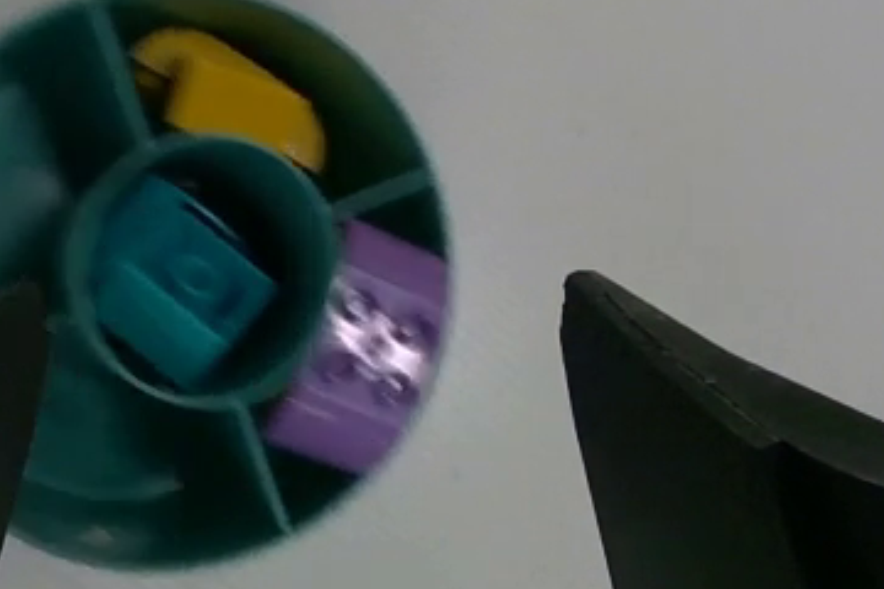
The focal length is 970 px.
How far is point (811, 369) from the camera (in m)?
0.43
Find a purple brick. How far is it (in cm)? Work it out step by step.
Pixel: (357, 393)
Opposite edges: (323, 460), (412, 247)
Apparent span = √((412 - 323)² + (460 - 247)²) = 231 px
Actual span ≈ 5.9 cm
Distance = focal length × actual span / apparent span = 970 × 5.9 / 231 = 24.8 cm
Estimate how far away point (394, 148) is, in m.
0.28
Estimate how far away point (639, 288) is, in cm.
40.3
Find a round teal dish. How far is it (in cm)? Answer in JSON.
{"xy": [153, 474], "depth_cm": 29.4}
